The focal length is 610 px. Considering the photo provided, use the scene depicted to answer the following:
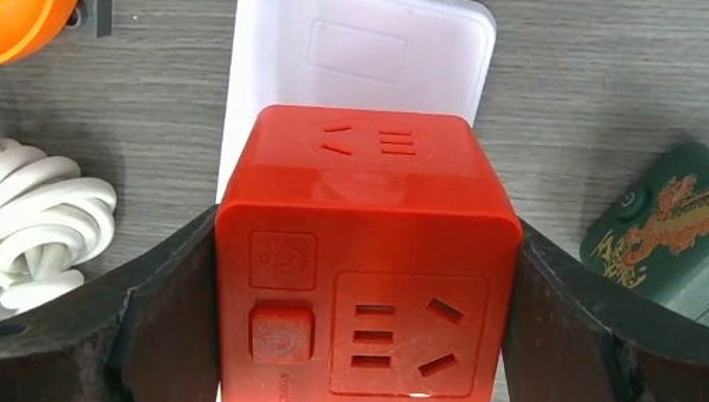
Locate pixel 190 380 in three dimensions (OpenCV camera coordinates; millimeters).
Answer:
(-29, 31, 111)

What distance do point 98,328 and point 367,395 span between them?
0.067 meters

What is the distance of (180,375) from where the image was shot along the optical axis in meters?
0.106

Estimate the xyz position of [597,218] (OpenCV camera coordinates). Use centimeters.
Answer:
(8.9, 0.6, 21.9)

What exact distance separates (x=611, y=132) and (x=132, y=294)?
0.170 metres

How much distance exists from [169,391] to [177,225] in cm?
16.1

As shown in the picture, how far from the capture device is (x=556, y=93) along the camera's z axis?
0.203 m

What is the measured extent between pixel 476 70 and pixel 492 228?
0.259ft

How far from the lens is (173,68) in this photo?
0.226 m

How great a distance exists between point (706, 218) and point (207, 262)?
0.435 ft

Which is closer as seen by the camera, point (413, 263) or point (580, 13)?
point (413, 263)

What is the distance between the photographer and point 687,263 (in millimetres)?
162

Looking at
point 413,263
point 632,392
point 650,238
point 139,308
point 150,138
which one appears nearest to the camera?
point 632,392

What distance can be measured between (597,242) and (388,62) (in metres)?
0.096

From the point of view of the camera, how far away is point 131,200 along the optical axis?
0.253 meters

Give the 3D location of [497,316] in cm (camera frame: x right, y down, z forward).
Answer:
(2.9, 2.3, 12.2)

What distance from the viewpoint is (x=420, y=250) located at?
11.6 cm

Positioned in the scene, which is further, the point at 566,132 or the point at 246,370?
the point at 566,132

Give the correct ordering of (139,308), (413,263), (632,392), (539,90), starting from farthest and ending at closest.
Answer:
(539,90)
(413,263)
(139,308)
(632,392)

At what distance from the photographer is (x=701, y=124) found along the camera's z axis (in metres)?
0.199

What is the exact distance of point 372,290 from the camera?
0.119 metres

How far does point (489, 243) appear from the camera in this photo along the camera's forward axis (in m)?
0.115

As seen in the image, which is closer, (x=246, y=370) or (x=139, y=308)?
(x=139, y=308)
